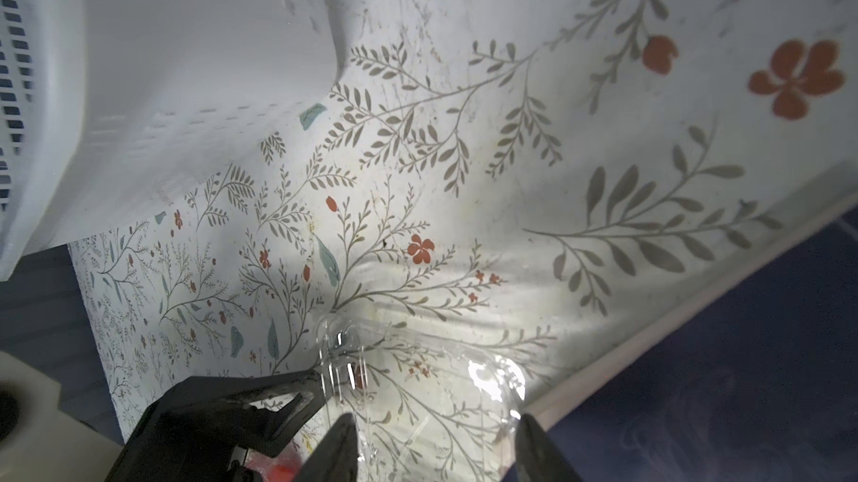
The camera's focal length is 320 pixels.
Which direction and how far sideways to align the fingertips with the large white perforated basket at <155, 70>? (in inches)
Centering the tool tip on the large white perforated basket at <155, 70> calls for a sideways translation of 3.1 in left.

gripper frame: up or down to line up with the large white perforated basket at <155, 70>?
In the gripper's frame, the vertical direction toward the large white perforated basket at <155, 70> is up.

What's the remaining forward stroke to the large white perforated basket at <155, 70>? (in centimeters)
Counting only the direction the gripper points, the large white perforated basket at <155, 70> is ahead of the jaw tips by 3.6 cm.

